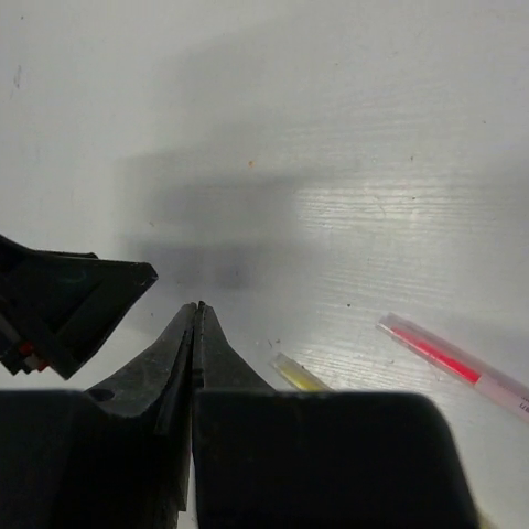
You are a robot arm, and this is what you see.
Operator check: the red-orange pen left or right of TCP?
Right
